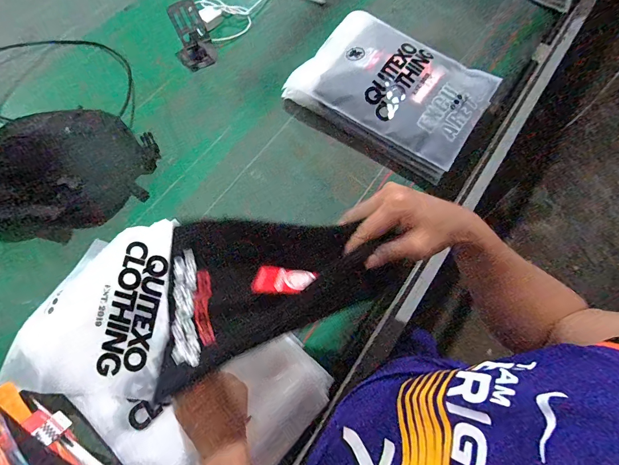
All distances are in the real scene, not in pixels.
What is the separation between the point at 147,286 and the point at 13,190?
0.324m

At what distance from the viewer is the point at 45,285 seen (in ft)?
1.917

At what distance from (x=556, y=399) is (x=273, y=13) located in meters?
0.873

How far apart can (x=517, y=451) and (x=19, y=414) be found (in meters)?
0.543

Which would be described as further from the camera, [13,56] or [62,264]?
[13,56]

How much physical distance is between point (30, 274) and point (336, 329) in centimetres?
52.9

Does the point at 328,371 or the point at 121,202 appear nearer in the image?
the point at 328,371

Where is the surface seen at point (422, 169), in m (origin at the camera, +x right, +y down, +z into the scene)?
(0.209, -0.117, 0.625)

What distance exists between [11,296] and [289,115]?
58.8 cm

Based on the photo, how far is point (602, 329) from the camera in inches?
12.21

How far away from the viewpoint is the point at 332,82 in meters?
0.635

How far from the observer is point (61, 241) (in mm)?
611

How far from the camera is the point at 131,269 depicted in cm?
52.7

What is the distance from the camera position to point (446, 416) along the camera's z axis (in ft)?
1.011

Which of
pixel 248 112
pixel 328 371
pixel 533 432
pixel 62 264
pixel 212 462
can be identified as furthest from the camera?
pixel 248 112

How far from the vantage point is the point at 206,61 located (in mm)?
735

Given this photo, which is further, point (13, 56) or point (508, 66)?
point (508, 66)

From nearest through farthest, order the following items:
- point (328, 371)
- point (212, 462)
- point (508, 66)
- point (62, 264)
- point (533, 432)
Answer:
point (533, 432) < point (212, 462) < point (328, 371) < point (62, 264) < point (508, 66)

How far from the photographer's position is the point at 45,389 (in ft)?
1.578

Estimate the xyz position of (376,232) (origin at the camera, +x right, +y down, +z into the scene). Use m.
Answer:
(0.065, 0.000, 0.333)

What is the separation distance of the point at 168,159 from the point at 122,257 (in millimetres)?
226

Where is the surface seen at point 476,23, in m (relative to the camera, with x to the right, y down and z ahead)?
(0.442, -0.554, 0.888)

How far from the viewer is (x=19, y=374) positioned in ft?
1.589
